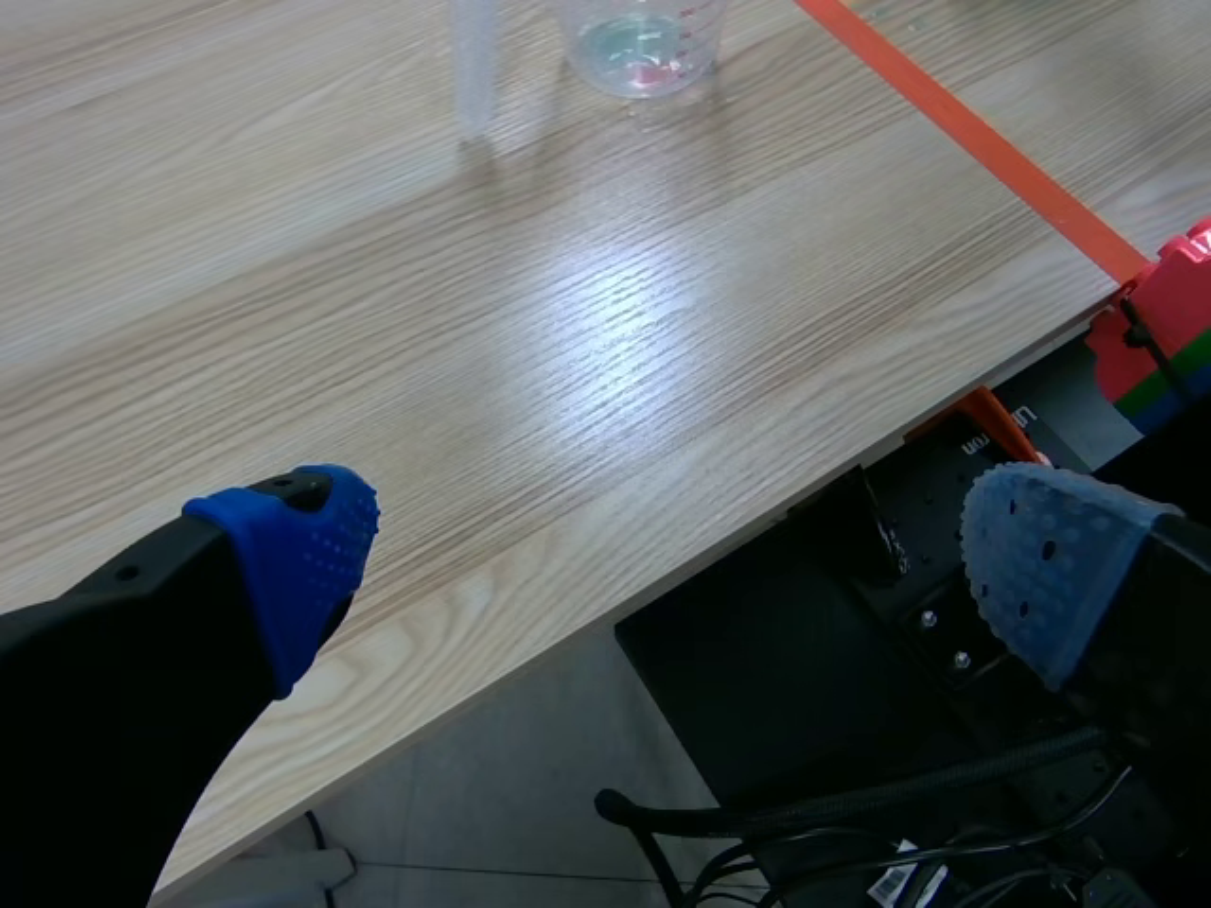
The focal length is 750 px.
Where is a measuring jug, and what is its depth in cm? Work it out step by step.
Position in the image: (636, 48)
Edge pixels: (566, 49), (716, 49)
Size in the image = 716 - 566 = 150 px
Physical size: about 6.8 cm
Distance from the camera = focal length * physical size / size in the image = 750 * 6.8 / 150 = 34.0 cm
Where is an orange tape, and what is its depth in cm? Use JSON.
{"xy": [1053, 203], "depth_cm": 32.1}
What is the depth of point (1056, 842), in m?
0.386
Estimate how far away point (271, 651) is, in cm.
8.9
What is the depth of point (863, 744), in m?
0.445
